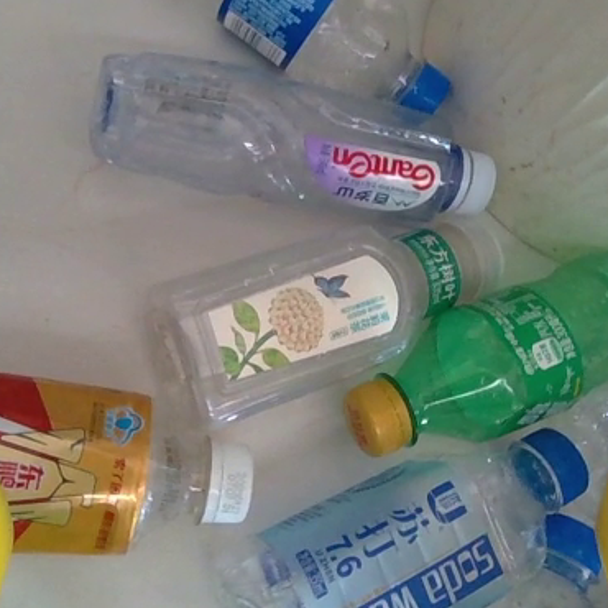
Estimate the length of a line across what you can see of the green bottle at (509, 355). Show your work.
Real size ≈ 5.5 cm
Edges: (487, 298), (536, 422)
Apparent size = sqrt((536 - 487)^2 + (422 - 298)^2) = 133 px
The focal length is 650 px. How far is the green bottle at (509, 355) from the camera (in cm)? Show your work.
Depth = focal length * real size / apparent size = 650 * 5.5 / 133 = 26.9 cm
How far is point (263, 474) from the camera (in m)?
0.279
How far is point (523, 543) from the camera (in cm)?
24.9
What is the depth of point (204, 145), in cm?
26.5
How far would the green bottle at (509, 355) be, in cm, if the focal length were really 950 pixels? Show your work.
Depth = focal length * real size / apparent size = 950 * 5.5 / 133 = 39.3 cm
